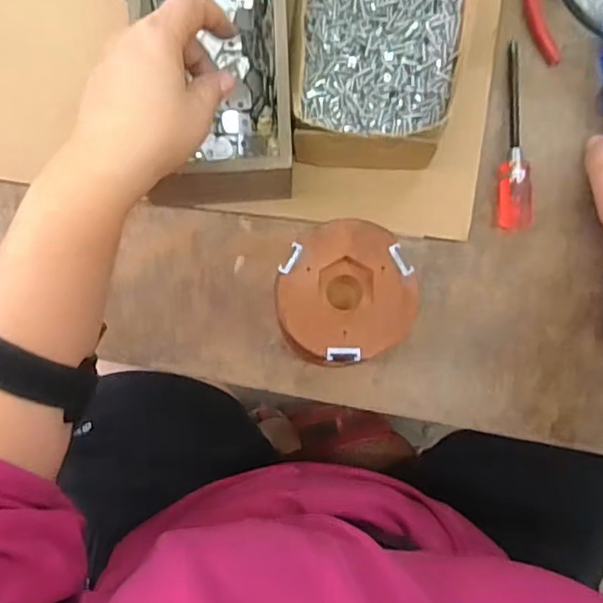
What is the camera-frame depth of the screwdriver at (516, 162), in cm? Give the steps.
Edges: (513, 41), (512, 230)
True size across the line of sight ≈ 13.2 cm
Size in pixels = √((513 - 512)² + (230 - 41)²) = 189 px
Focal length ≈ 580 px
Distance = focal length · true size / size in pixels = 580 · 13.2 / 189 = 40.5 cm
